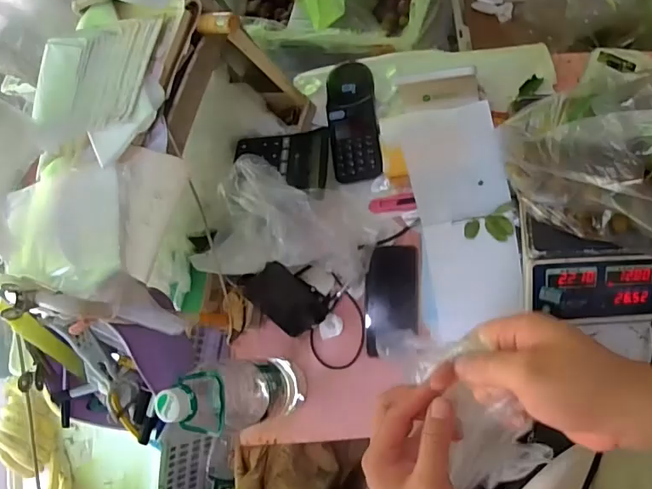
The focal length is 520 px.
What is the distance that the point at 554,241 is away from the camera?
615 millimetres

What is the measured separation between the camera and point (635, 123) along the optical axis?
36.9 cm

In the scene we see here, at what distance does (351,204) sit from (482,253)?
0.21m

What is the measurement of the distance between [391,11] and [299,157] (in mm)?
466

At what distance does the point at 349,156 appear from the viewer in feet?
2.67

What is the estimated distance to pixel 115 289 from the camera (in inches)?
20.67

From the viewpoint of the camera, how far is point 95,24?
0.55 metres

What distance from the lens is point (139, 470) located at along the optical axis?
112.6cm

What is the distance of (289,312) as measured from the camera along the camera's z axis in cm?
73.1

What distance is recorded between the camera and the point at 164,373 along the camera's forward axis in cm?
61.7

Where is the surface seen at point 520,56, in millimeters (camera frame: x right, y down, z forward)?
(317, -338, 826)

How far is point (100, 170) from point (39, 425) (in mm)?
1010

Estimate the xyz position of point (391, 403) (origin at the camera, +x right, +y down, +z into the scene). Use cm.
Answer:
(5.3, 13.2, 41.8)

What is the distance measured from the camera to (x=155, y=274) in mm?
682

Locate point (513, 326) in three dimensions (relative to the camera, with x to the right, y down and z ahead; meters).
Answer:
(0.123, 0.053, 0.327)
